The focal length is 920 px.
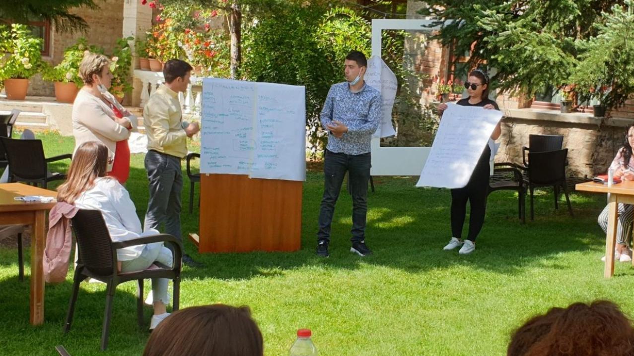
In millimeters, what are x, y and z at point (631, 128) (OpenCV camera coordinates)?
(2926, -463, 8648)

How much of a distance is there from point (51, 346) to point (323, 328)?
5.72 ft

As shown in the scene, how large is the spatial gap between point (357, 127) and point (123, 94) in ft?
40.1

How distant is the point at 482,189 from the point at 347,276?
6.44 feet

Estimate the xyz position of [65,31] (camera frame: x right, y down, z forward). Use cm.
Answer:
(-251, -146, 917)

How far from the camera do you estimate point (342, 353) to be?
557 cm

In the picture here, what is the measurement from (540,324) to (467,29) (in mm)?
8381

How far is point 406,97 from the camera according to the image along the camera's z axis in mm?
13679

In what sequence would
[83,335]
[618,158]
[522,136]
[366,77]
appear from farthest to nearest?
[522,136]
[366,77]
[618,158]
[83,335]

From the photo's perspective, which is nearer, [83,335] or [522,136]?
[83,335]

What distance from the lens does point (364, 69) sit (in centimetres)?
837

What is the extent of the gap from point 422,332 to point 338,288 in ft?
4.10

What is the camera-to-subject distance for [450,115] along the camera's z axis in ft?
29.7

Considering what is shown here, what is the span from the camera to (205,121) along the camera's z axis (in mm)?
8167

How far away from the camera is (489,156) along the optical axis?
29.1 ft

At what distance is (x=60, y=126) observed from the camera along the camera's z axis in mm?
18242

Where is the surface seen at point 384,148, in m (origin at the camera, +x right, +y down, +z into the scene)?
(0.88, -0.39, 12.05)

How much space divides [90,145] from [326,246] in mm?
3172

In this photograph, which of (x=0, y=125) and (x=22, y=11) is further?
(x=0, y=125)

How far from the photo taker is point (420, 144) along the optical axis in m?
14.0

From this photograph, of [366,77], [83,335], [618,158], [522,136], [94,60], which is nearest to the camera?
[83,335]

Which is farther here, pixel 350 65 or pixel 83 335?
pixel 350 65

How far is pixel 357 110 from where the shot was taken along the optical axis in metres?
8.31
